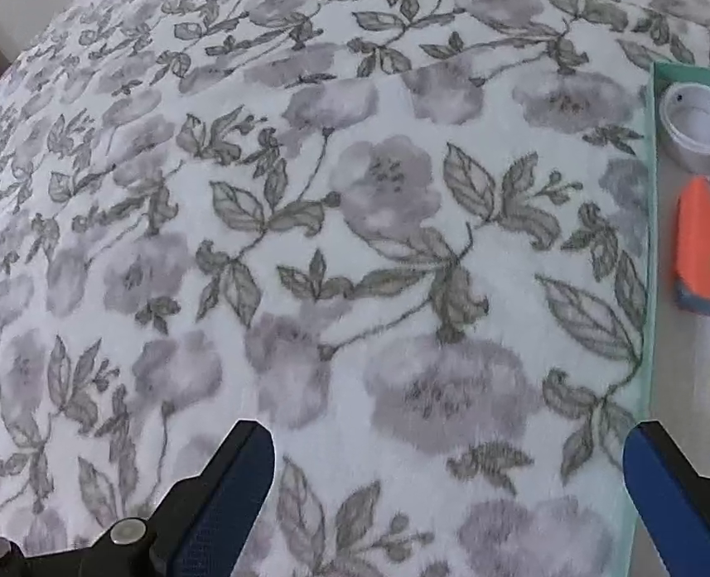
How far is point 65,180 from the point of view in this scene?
1.299ft

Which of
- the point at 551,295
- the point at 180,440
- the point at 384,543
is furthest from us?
the point at 180,440

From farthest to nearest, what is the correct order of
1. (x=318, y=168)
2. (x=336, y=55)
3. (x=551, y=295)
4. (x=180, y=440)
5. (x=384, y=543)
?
1. (x=336, y=55)
2. (x=318, y=168)
3. (x=180, y=440)
4. (x=551, y=295)
5. (x=384, y=543)

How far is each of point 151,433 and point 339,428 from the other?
114mm

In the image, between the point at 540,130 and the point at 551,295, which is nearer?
the point at 551,295

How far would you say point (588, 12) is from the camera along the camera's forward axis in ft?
1.015

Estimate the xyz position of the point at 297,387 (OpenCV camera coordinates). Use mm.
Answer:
(-29, 49, 252)

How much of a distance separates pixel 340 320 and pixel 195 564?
190 millimetres

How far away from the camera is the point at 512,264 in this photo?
0.812ft

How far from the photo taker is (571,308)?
22.9cm

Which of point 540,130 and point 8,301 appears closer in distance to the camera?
point 540,130

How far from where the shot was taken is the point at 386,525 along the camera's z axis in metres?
0.212

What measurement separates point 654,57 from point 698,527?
328mm

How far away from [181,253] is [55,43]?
0.533 metres

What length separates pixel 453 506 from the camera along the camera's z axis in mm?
207

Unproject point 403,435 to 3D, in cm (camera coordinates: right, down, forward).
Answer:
(2.1, 6.8, 22.8)

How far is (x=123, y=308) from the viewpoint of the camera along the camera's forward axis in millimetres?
310

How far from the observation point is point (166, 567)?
7.0 cm

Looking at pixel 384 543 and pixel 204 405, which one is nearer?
pixel 384 543

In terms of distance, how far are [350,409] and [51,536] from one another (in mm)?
222

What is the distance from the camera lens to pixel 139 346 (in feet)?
0.963

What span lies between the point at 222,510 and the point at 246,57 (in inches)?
15.32

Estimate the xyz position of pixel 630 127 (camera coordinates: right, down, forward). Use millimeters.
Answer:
(162, -98, 262)
